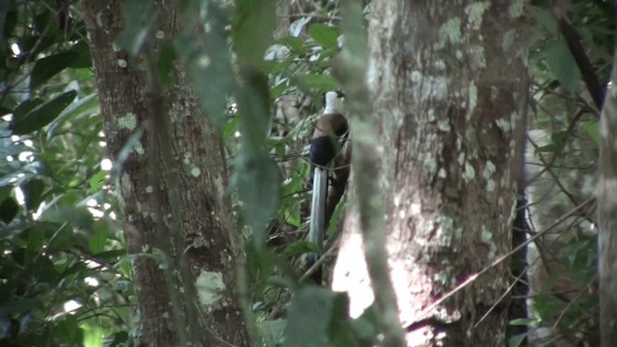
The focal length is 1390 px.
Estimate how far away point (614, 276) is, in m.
2.435
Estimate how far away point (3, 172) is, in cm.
339.2
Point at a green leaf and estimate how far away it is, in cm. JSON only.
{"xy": [257, 191], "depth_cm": 195.1}
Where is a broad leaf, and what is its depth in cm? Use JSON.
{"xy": [41, 114], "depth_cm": 320.4}
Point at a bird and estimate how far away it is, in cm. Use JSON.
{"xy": [320, 167], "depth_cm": 349.1}
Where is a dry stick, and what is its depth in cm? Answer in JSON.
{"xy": [495, 263], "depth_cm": 252.7}
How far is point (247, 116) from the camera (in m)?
1.938
